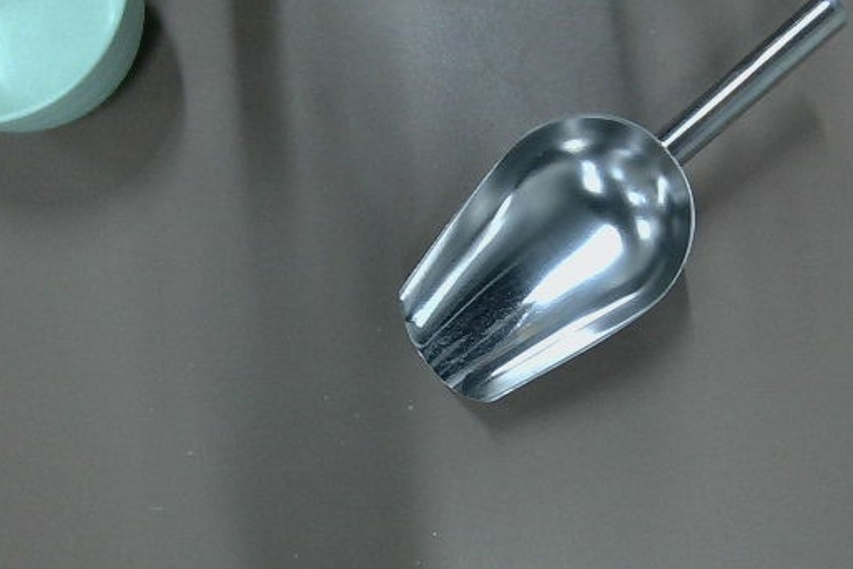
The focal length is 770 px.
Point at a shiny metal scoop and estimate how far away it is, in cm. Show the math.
Position in the image: (572, 237)
Endpoints: (437, 372), (788, 21)
Apparent size = sqrt((788 - 437)**2 + (372 - 21)**2) = 496 px
Physical size ~ 21.8 cm
Distance from the camera = focal length * physical size / apparent size = 770 * 21.8 / 496 = 33.8 cm
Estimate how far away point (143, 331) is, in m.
0.395
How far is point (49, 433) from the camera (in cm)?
39.5
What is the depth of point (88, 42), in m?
0.400
